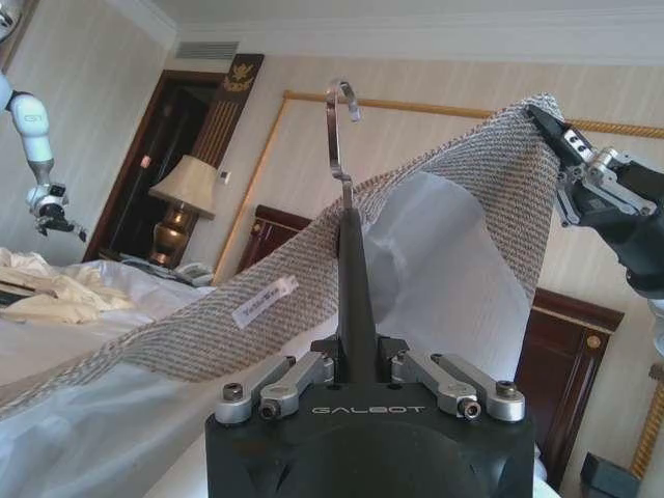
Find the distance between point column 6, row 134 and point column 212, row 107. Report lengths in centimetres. 143.0
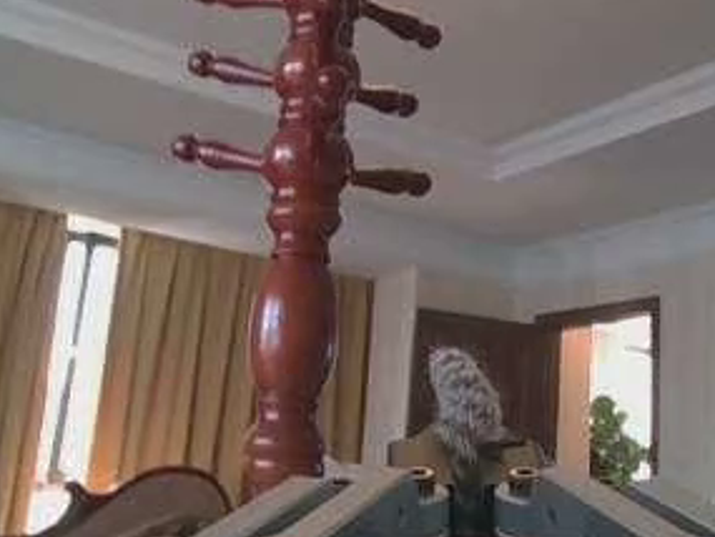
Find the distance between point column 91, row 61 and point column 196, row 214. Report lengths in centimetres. 133.9
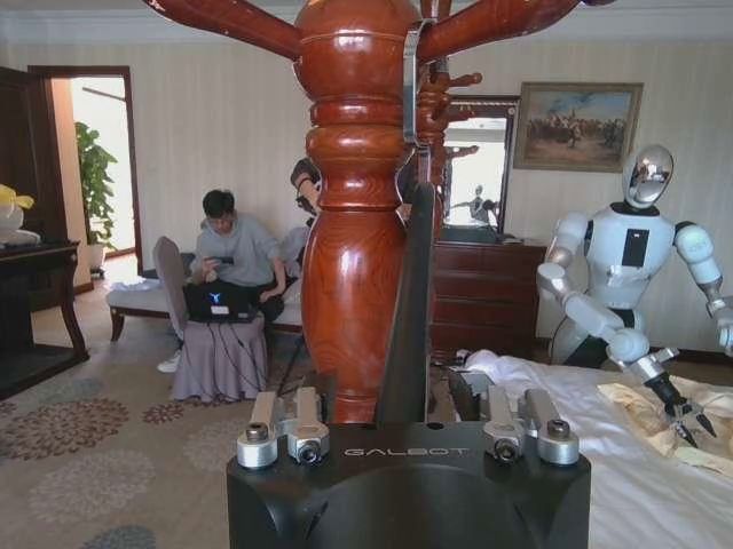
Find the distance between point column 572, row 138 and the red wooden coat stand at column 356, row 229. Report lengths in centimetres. 346.1
